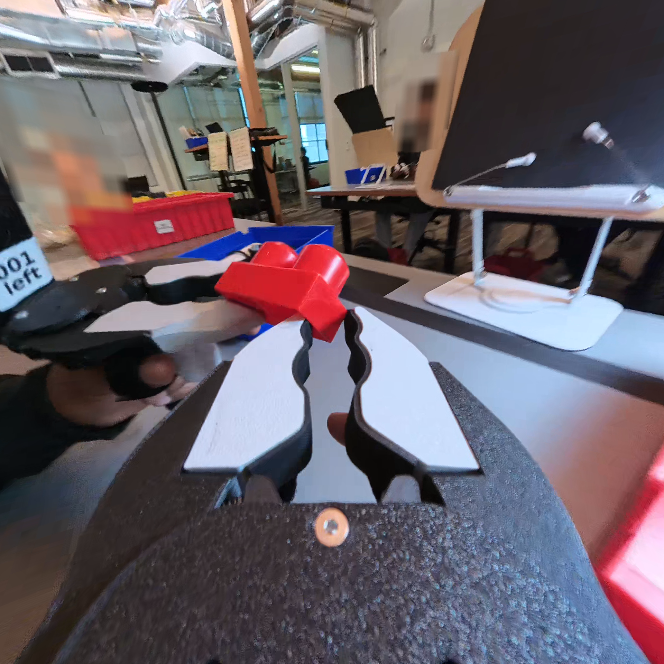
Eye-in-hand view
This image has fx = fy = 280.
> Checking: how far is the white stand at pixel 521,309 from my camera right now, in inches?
15.8 inches
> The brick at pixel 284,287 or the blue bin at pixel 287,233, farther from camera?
The blue bin
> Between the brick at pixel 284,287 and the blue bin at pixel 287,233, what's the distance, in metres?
0.522 metres
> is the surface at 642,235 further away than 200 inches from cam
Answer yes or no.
No
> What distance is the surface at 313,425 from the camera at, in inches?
10.7 inches
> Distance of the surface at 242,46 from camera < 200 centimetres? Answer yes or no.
No
